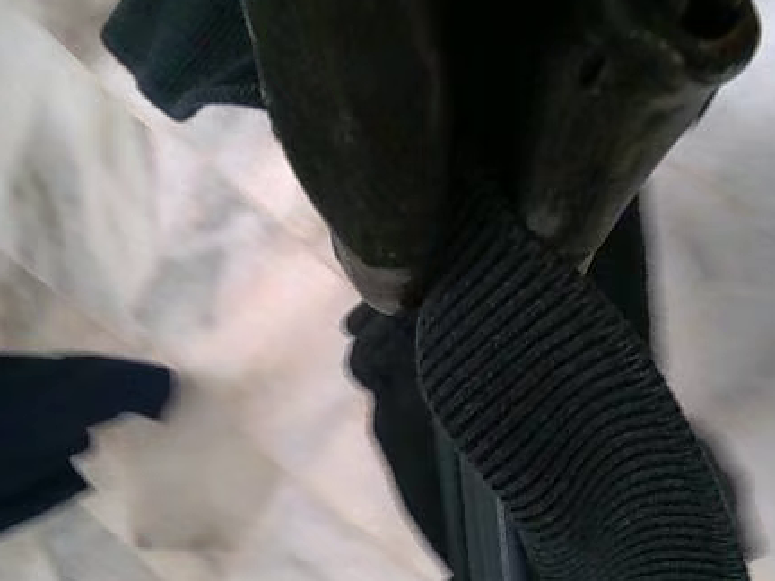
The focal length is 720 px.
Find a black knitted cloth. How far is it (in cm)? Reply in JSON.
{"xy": [544, 386], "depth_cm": 7.5}
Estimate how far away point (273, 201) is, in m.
0.917
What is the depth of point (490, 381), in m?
0.076
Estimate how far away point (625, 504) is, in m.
0.080
